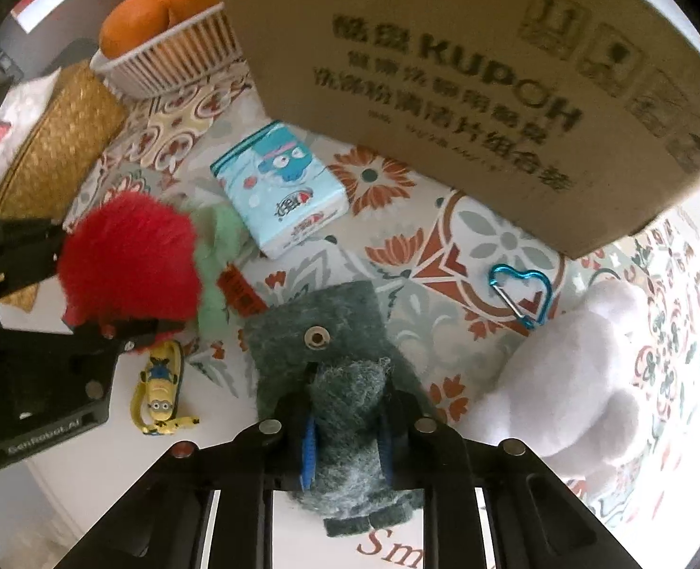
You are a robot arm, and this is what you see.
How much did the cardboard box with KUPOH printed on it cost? Can't tell from the photo.
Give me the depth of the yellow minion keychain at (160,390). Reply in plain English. The range from the camera to the yellow minion keychain at (160,390) is 12.4 cm.
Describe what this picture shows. Black robotic grippers reach over a patterned tablecloth, with one holding a grey-green fuzzy cloth item, among a red fluffy object, a white plush toy, a small blue packet, a heart-shaped clip, a minion figure and a cardboard box.
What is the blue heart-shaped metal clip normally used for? Clipping things together, such as keys.
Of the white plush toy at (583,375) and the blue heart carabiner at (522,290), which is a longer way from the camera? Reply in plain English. Of the white plush toy at (583,375) and the blue heart carabiner at (522,290), the one with the larger depth is the blue heart carabiner.
